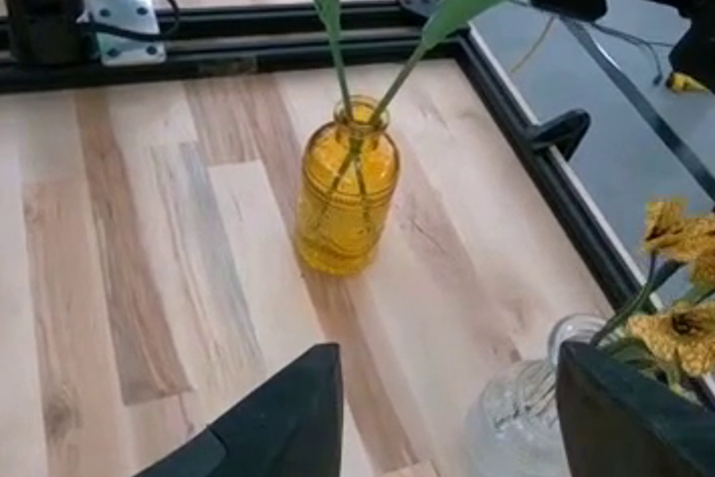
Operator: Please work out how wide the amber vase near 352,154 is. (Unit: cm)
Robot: 6.2 centimetres.
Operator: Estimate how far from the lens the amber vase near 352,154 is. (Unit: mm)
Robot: 423 millimetres.
